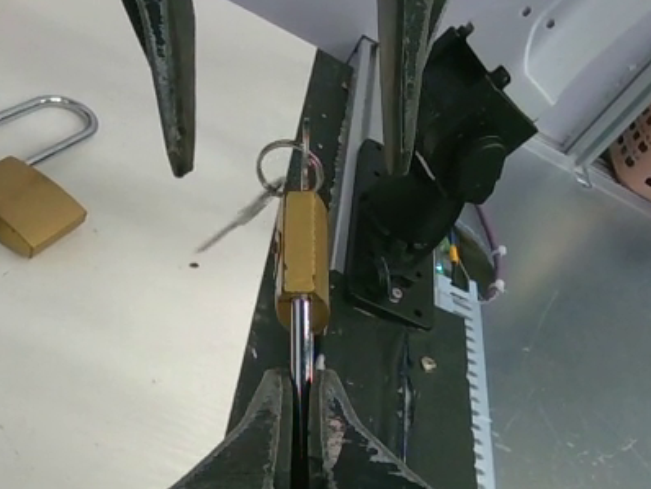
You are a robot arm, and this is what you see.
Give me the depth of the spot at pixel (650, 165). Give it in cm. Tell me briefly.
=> The spot at pixel (650, 165) lies at roughly 76.8cm from the camera.
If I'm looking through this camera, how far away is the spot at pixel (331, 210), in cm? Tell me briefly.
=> The range from the camera to the spot at pixel (331, 210) is 51.5cm.
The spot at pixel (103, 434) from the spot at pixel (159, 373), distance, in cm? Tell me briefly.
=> The spot at pixel (103, 434) and the spot at pixel (159, 373) are 4.6cm apart.
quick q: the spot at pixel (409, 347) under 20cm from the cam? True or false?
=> False.
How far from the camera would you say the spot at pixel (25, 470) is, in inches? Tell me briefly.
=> The distance between the lens and the spot at pixel (25, 470) is 10.6in.
